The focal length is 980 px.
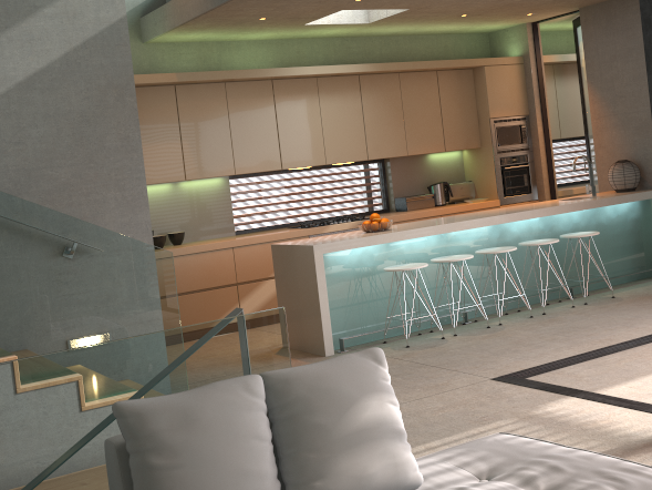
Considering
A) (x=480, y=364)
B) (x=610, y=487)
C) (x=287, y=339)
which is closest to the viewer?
(x=610, y=487)

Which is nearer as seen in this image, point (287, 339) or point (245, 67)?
point (287, 339)

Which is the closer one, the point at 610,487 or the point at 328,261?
the point at 610,487

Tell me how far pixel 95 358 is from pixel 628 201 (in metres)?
7.10

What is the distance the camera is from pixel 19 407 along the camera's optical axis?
11.5ft

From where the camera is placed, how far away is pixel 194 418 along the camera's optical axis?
3.07 m

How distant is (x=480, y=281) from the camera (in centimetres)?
890

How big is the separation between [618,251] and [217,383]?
7307mm

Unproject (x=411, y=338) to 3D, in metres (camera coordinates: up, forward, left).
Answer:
(-0.78, 8.27, -0.72)

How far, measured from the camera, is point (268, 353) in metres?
3.94

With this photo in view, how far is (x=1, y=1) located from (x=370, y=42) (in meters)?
5.23

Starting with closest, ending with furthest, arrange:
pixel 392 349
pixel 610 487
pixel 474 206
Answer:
1. pixel 610 487
2. pixel 392 349
3. pixel 474 206

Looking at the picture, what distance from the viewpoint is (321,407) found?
3268mm

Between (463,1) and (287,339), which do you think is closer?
(287,339)

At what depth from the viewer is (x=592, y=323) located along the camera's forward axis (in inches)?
311

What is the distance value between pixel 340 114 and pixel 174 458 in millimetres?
7856

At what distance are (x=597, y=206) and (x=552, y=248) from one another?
94cm

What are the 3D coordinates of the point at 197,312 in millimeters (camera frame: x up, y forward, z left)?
(-634, 9629, 1221)

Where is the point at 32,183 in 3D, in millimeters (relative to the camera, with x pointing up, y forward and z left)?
(428, 6889, 1992)

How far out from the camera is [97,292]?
5.77 meters

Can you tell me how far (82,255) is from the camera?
5.72 m

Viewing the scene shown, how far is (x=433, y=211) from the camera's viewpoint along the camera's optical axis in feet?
35.7

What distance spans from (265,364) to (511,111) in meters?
8.12
